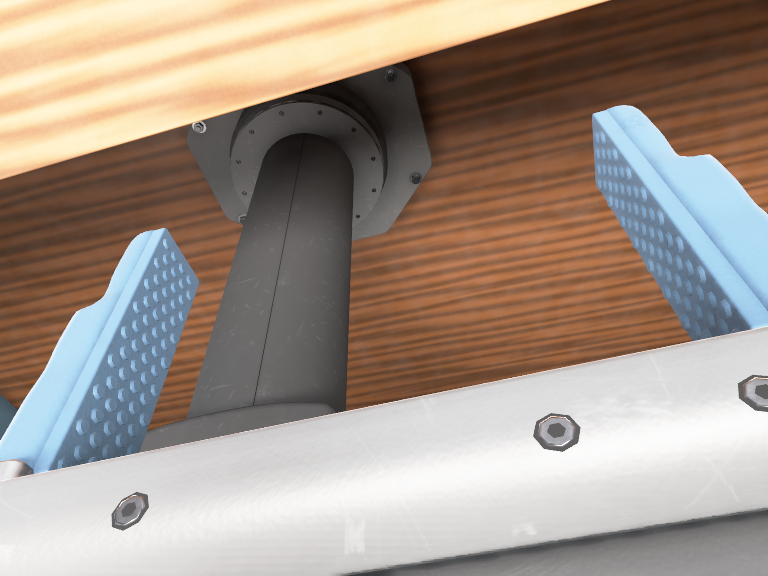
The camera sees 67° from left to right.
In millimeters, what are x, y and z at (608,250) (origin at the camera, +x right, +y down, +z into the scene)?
(527, -88, 1371)

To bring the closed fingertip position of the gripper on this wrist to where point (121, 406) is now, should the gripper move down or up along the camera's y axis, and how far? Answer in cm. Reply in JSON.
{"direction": "down", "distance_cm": 4.6}

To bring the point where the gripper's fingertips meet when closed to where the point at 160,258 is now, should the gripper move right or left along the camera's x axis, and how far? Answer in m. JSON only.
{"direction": "left", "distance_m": 0.055}

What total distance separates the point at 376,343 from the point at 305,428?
148.2 cm

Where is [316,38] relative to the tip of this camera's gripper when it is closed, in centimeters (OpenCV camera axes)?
(-3.8, -12.7, 19.4)

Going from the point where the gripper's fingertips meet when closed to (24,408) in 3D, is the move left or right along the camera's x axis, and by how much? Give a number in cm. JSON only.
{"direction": "left", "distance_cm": 6.7}

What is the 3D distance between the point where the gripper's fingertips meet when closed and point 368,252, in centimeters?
120.8

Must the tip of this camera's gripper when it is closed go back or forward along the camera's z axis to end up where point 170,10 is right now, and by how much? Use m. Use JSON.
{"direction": "forward", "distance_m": 0.182}

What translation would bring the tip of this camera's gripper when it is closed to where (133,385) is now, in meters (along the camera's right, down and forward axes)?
(-0.052, 0.043, -0.028)

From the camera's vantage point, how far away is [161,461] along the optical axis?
0.243 feet

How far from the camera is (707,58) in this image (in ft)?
3.586

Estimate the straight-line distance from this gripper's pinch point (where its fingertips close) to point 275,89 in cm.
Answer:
24.5

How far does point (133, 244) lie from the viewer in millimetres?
151

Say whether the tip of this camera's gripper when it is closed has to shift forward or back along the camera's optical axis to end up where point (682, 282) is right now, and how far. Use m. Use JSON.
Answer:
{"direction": "back", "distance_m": 0.052}

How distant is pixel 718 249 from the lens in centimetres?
9.3

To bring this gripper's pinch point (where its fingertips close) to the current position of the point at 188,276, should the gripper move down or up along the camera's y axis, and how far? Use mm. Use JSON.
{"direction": "down", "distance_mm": 19}

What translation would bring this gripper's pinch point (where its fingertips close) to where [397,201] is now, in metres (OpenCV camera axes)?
(0.030, -0.159, 1.068)

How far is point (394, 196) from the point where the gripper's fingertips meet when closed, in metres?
1.073

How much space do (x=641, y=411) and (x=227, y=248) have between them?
52.86 inches

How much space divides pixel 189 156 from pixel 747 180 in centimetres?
118.5
